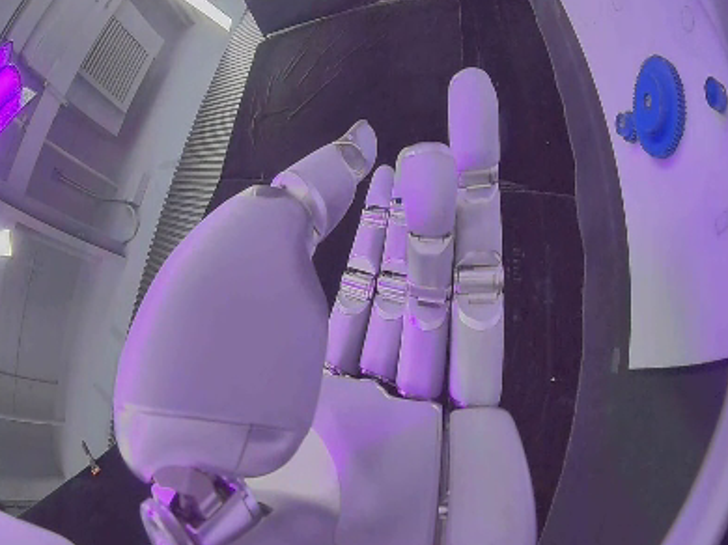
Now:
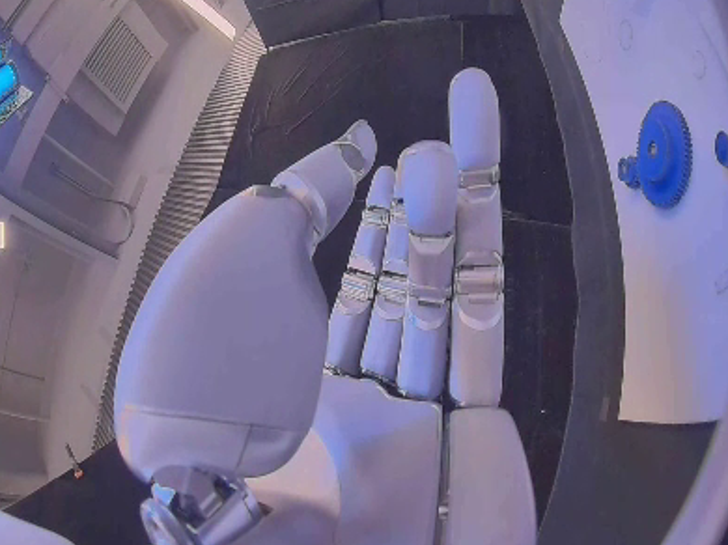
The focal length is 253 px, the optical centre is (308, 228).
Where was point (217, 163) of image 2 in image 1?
[220, 154]
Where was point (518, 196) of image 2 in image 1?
[521, 169]
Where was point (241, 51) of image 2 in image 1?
[238, 41]
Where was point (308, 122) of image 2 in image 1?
[309, 106]
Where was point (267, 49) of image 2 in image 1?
[265, 37]
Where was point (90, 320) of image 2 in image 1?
[100, 320]
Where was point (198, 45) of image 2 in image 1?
[195, 39]
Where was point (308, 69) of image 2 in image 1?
[307, 54]
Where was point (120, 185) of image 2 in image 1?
[123, 184]
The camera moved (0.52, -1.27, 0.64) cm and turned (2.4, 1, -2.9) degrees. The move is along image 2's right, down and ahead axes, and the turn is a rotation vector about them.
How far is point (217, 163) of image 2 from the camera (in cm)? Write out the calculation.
Same point in image 1: (220, 154)
Lens distortion: too large to triangulate
Estimated depth ≈ 137.4 cm
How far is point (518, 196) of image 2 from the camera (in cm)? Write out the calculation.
Same point in image 1: (521, 169)
Lens distortion: too large to triangulate
Estimated depth ≈ 66.2 cm
